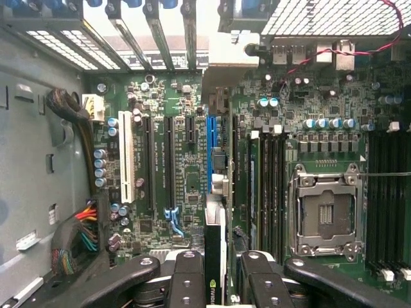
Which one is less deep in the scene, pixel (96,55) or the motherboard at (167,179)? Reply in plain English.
Of pixel (96,55) and the motherboard at (167,179), the lower depth value goes to pixel (96,55).

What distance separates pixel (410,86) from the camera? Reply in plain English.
From the lens, pixel (410,86) is about 0.251 metres away.

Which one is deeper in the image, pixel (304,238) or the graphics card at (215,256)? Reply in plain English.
Seen from the camera, of the graphics card at (215,256) and pixel (304,238) the further one is pixel (304,238).

